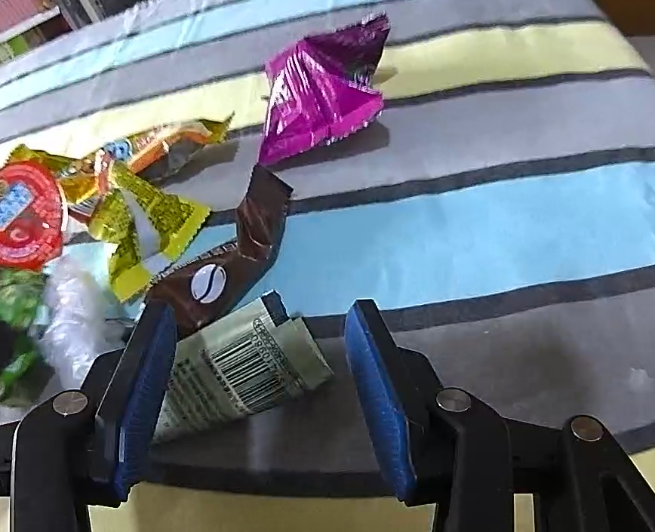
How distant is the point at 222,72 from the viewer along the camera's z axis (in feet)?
0.817

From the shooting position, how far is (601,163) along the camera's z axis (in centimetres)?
15.7

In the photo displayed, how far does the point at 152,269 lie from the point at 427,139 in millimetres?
125

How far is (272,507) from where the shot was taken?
4.84 inches

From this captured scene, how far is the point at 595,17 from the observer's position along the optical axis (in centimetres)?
20.4

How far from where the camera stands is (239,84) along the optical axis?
238mm

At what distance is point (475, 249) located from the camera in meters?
0.153

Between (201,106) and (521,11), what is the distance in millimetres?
192

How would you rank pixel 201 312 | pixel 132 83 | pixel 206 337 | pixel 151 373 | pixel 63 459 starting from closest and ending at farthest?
pixel 63 459 → pixel 151 373 → pixel 206 337 → pixel 201 312 → pixel 132 83

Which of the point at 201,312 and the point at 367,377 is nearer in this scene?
the point at 367,377

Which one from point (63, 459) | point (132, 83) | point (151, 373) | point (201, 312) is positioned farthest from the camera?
point (132, 83)

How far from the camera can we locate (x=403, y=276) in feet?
0.506

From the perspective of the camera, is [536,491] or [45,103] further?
[45,103]

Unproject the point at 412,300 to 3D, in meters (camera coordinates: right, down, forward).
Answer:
(0.028, 0.012, 0.149)

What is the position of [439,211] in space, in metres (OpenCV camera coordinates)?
(0.041, -0.019, 0.164)

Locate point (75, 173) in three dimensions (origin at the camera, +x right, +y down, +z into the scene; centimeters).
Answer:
(-12.6, -4.4, 20.6)

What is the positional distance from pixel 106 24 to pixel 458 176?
0.349 meters

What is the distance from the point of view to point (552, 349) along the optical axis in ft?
0.422

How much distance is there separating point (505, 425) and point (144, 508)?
11.3 centimetres

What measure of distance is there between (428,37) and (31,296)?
22.8 centimetres

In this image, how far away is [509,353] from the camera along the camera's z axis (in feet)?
0.432

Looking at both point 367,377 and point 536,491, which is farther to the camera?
point 367,377

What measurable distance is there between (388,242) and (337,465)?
0.077 meters
